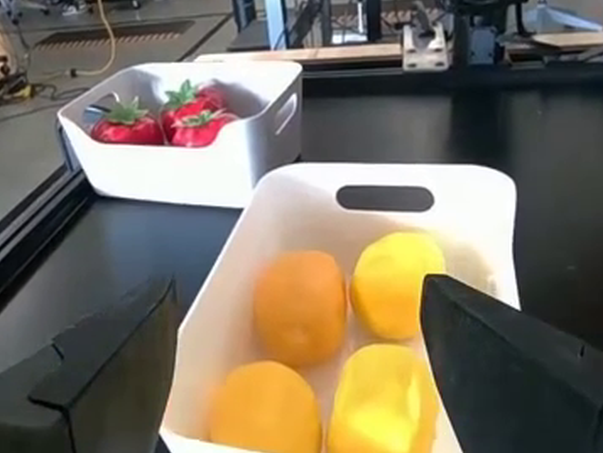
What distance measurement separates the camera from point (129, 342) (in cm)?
7.3

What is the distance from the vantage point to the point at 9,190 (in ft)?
8.003

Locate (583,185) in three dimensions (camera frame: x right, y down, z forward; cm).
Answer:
(21.4, -3.2, 43.3)

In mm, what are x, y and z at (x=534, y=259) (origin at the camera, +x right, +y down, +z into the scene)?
(149, 21, 366)

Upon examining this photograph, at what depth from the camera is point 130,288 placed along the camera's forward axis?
378 millimetres

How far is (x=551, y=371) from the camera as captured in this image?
0.232 feet

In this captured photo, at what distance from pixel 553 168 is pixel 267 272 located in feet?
0.925

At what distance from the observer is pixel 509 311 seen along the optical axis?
0.090 metres

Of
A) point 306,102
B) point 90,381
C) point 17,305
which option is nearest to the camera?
point 90,381

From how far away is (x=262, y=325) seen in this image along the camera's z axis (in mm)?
286

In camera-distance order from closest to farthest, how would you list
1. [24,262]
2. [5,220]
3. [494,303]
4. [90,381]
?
[90,381] → [494,303] → [24,262] → [5,220]

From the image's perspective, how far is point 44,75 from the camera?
3.689 meters

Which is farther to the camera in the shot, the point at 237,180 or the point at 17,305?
the point at 237,180

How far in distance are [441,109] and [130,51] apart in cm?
376.0

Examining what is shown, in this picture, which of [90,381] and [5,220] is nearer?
[90,381]

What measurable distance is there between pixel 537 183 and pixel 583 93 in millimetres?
192

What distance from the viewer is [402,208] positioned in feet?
1.106

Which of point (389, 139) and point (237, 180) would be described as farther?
point (389, 139)

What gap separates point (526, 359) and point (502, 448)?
16mm

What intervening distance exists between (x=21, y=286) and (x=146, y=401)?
1.184ft

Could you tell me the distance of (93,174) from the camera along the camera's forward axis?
46.3 cm

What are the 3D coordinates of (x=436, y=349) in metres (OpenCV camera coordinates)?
(0.024, 0.022, 0.101)

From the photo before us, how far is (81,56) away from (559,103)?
4.006m
